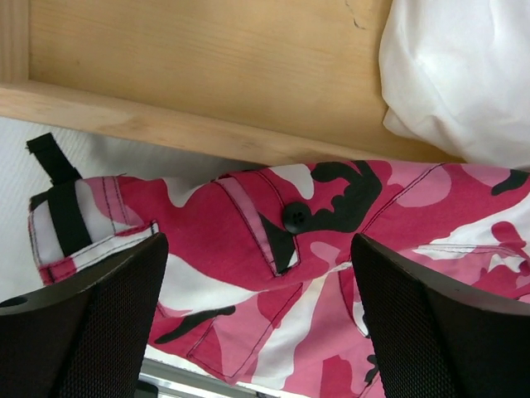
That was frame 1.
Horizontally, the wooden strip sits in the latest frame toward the left.
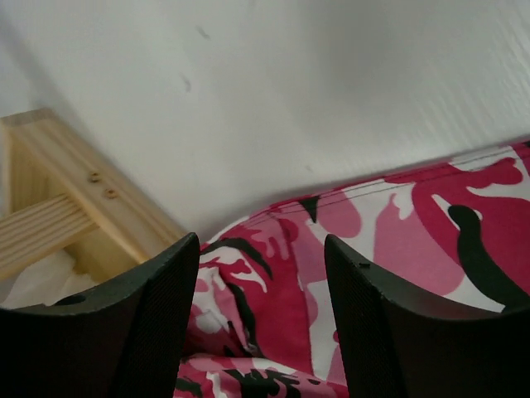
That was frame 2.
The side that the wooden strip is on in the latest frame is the left.
